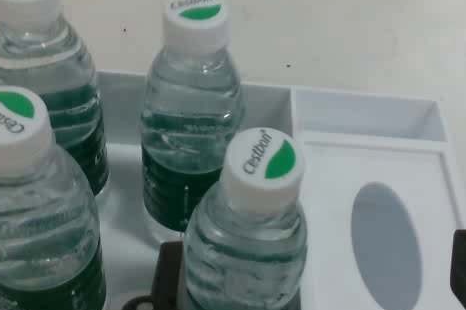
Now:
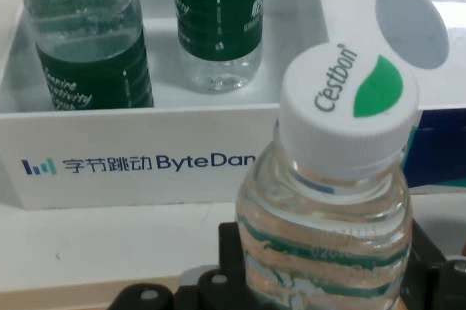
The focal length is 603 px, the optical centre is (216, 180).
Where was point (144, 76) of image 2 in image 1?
[96, 280]
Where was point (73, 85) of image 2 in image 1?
[15, 302]
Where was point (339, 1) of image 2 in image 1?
[316, 200]
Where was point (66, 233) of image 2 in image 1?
out of view
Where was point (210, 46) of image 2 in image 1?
[174, 222]
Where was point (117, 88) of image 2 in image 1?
[64, 305]
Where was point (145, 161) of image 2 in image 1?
out of view
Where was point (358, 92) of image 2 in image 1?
moved
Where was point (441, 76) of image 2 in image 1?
out of view
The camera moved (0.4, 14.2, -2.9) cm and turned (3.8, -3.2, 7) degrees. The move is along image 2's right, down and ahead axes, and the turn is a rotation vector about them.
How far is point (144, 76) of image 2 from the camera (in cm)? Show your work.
In image 1: (96, 280)
Lens distortion: small
With the camera's turn undone = (96, 280) rotated by (-3.8, 3.2, -7) degrees = (145, 332)
Disparity in y = 332 - 76 = 256 px
Pixels from centre = 332 - 180 = 152 px
Depth = (focal length · move down - pixels from centre · move ahead) / disparity = (603 · 14.2 - 152 · (-2.9)) / 256 = (8562.6 - (-440.8)) / 256 = 9003.4 / 256 = 35.2 cm
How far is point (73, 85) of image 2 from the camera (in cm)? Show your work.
In image 1: (15, 302)
Lens distortion: small
With the camera's turn undone = (15, 302) rotated by (-3.8, 3.2, -7) degrees = (67, 364)
Disparity in y = 364 - 85 = 279 px
Pixels from centre = 364 - 180 = 184 px
Depth = (focal length · move down - pixels from centre · move ahead) / disparity = (603 · 14.2 - 184 · (-2.9)) / 279 = (8562.6 - (-533.6)) / 279 = 9096.2 / 279 = 32.6 cm
